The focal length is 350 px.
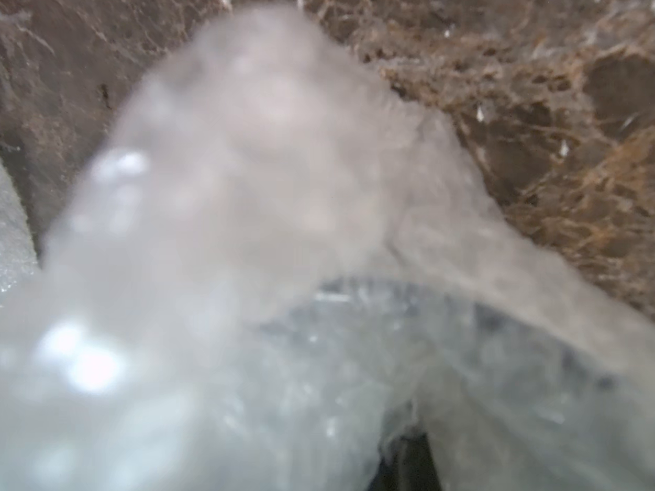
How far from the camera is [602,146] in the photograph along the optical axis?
7.1cm

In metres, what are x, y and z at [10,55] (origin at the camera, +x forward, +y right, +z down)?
(0.189, -0.143, -0.083)

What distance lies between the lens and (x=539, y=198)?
3.23 inches

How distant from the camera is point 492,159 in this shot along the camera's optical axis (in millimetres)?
86

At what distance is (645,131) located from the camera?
0.216 feet

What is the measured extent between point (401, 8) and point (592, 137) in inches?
2.23

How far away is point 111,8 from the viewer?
144mm

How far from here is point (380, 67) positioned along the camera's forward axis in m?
0.095

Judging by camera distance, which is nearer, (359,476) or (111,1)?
(359,476)

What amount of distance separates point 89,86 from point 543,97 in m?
0.177

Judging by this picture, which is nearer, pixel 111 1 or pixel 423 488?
pixel 423 488

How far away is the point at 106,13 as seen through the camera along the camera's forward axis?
0.147 meters

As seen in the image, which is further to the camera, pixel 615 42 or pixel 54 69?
pixel 54 69

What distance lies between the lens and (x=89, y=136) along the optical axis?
0.177 metres

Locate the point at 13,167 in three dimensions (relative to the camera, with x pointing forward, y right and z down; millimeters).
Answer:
(222, -165, -40)

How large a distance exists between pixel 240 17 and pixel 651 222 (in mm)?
129

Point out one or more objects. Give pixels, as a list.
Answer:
- bowl [485,312]

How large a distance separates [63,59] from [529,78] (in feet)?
0.614
